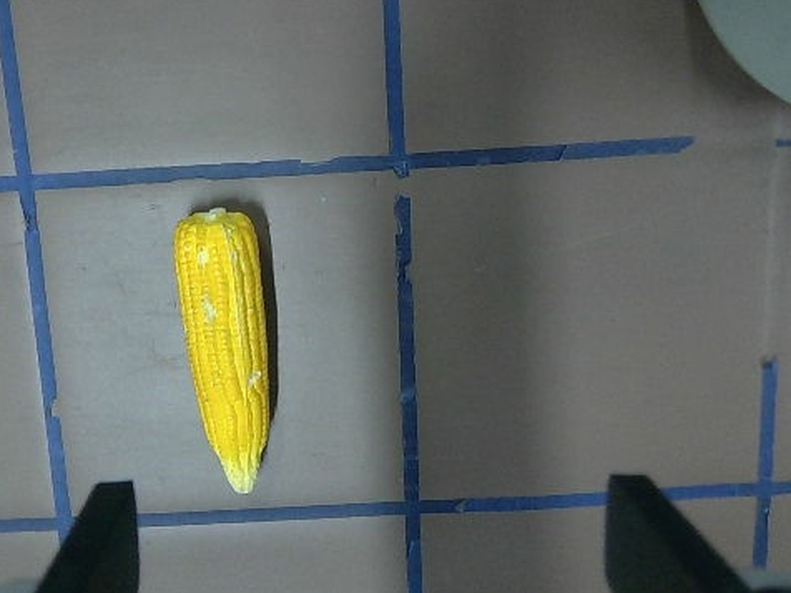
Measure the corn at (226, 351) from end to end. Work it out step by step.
True size ≈ 18.6 cm
Endpoints: (211, 210), (242, 493)
Size in pixels = √((242 − 211)² + (493 − 210)²) = 285 px
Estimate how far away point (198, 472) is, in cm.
52.7
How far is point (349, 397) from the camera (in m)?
0.52
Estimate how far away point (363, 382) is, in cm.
51.4
